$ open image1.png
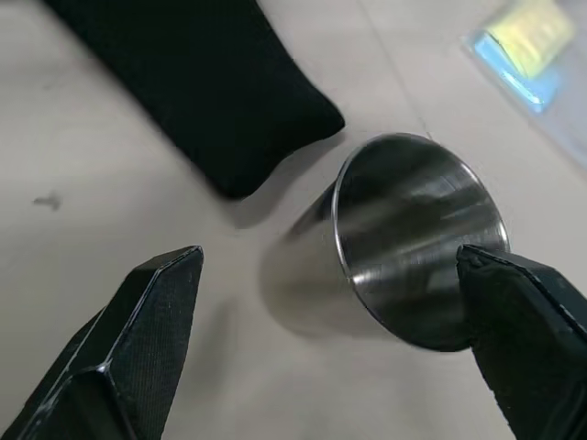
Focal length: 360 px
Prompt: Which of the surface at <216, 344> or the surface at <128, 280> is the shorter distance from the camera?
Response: the surface at <128, 280>

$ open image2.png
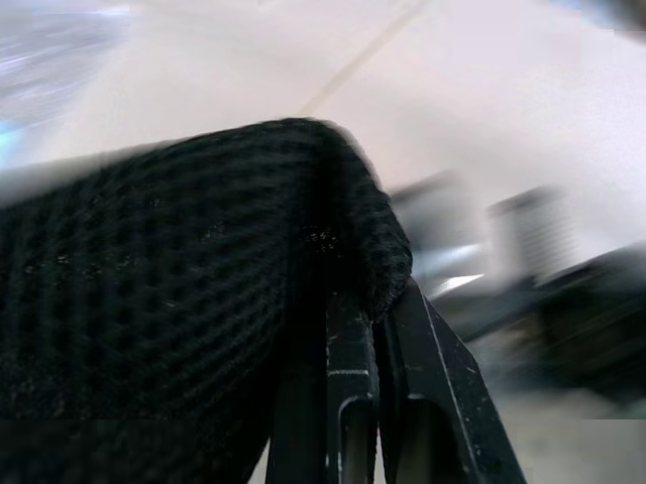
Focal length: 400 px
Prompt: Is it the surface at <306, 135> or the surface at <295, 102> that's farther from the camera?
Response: the surface at <295, 102>

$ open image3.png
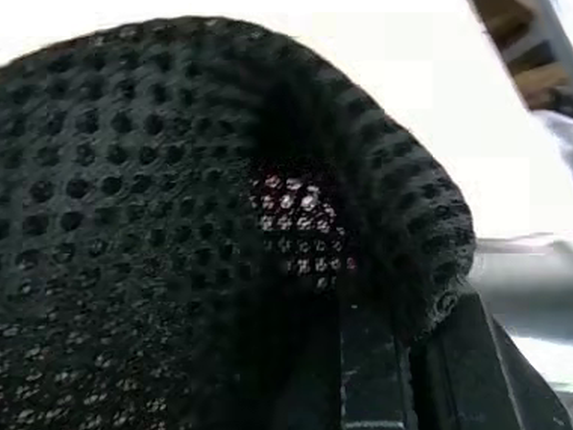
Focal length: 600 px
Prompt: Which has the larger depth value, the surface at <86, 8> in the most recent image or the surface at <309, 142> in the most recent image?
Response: the surface at <86, 8> in the most recent image

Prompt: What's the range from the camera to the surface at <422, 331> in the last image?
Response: 70 millimetres

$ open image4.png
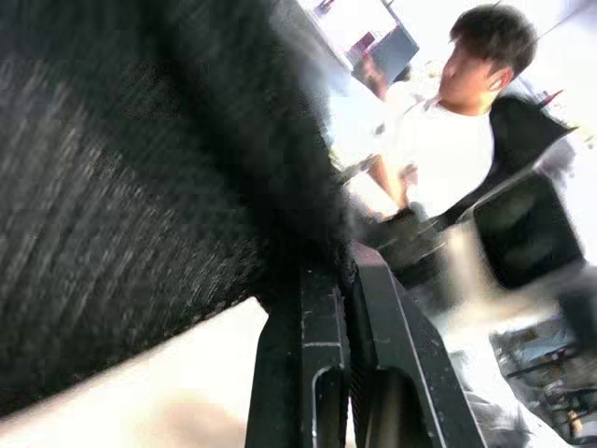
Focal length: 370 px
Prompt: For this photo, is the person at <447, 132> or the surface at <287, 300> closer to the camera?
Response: the surface at <287, 300>

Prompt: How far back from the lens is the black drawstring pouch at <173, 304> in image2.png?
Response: 61 millimetres

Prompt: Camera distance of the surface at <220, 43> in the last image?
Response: 73 millimetres

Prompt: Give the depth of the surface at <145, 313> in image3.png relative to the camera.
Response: 86 millimetres

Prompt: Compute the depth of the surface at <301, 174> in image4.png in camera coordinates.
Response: 74 millimetres

